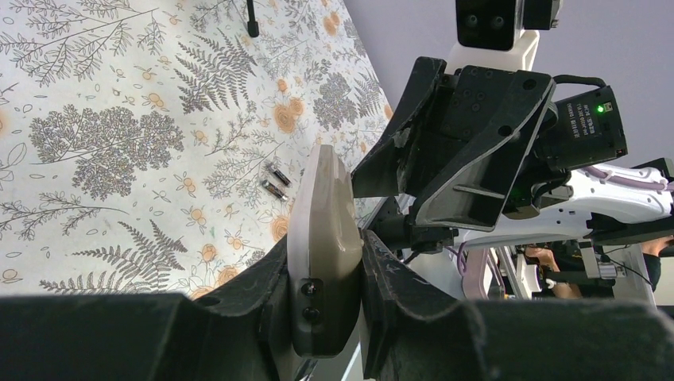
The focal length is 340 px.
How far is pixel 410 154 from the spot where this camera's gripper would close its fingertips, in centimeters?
12.4

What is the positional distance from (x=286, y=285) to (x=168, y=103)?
355mm

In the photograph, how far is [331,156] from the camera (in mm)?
125

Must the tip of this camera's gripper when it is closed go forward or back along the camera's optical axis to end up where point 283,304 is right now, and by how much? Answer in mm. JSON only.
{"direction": "back", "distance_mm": 63}

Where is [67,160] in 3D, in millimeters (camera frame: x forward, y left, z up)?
(290, 233, 29)

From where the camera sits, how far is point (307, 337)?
0.100 meters

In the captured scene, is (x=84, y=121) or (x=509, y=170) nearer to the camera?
(x=509, y=170)

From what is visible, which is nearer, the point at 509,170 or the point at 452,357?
the point at 452,357

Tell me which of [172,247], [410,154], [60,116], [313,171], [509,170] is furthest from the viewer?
[172,247]

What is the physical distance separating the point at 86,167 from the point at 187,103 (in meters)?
0.133

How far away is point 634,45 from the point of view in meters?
0.602

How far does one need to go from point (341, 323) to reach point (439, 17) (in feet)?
2.518

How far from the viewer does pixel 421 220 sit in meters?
0.187

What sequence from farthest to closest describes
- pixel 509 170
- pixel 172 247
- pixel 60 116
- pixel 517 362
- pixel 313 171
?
pixel 172 247 > pixel 60 116 > pixel 509 170 > pixel 313 171 > pixel 517 362

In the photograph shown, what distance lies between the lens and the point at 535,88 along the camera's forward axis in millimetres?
200

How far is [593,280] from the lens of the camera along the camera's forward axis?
0.955m

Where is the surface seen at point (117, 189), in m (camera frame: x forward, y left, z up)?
(0.316, 0.207, 0.004)

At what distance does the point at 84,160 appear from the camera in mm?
300

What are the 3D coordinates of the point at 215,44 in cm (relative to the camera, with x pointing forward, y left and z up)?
(44.3, 16.0, 19.6)

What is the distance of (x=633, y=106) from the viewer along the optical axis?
0.644 meters

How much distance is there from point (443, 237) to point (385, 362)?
0.503m

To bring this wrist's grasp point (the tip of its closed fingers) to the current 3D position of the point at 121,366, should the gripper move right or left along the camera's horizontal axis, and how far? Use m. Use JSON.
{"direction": "left", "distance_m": 0.017}

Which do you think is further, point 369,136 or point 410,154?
point 369,136

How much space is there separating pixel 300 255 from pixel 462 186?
5.33 inches

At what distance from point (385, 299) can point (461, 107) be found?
0.199 metres

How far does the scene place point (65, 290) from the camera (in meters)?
0.271

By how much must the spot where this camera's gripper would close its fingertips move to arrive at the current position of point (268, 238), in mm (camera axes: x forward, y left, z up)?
(298, 90, -39)
